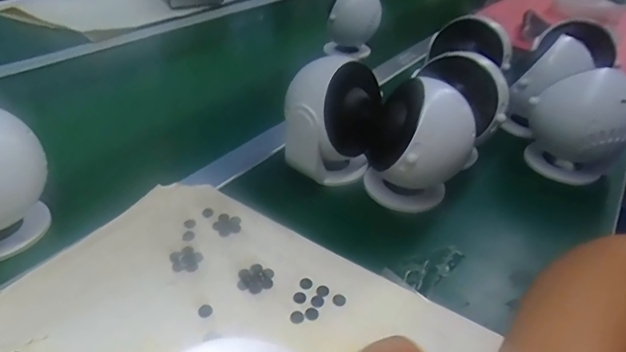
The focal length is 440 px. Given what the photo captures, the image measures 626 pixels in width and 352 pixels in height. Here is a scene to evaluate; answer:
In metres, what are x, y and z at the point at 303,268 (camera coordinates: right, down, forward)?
(-0.008, 0.079, 0.371)

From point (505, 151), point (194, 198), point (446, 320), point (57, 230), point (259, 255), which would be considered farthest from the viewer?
point (57, 230)

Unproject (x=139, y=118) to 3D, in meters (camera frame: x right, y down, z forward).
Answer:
(-0.679, -0.224, 1.710)

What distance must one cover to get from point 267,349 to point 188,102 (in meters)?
1.78

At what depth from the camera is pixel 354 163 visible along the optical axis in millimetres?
476

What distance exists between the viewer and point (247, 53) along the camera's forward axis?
6.083 feet

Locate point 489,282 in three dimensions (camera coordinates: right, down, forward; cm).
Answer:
(15.2, 9.1, 37.7)

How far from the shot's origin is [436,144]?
15.30 inches

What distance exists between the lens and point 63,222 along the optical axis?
1.05 metres

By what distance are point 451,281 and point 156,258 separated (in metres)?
0.25

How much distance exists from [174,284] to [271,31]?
63.47 inches

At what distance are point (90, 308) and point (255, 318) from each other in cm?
12.3

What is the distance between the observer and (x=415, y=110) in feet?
1.30

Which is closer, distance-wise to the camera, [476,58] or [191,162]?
[476,58]

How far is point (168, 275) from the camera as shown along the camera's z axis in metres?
0.36

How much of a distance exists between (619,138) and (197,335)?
44.4 cm

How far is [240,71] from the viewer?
6.259 ft

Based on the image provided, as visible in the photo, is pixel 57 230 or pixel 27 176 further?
pixel 57 230

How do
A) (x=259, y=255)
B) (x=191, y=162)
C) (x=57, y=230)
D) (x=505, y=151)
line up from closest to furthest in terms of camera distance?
1. (x=259, y=255)
2. (x=505, y=151)
3. (x=57, y=230)
4. (x=191, y=162)

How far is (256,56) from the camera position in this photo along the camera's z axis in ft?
6.18

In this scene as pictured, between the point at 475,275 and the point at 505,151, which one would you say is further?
the point at 505,151

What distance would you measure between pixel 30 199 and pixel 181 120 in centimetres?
152.9

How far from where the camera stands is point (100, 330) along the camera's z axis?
0.31 m
